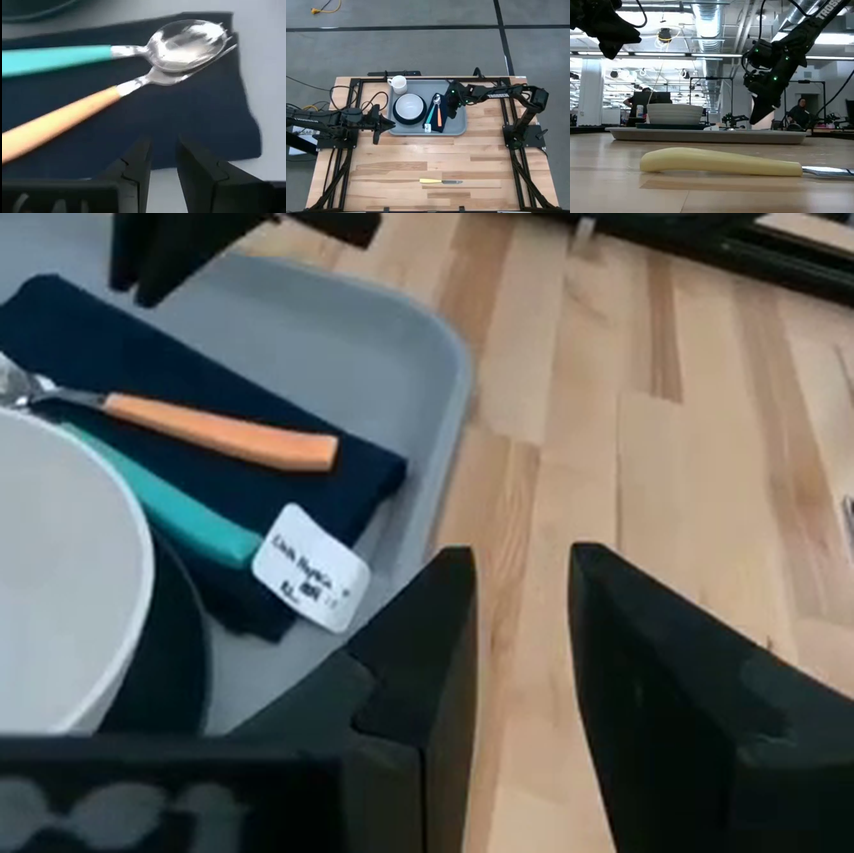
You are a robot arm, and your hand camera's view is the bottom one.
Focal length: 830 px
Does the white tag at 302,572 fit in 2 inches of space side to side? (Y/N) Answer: Y.
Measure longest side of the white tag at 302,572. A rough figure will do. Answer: 2 inches.
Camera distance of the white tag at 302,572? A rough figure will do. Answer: 13 inches.
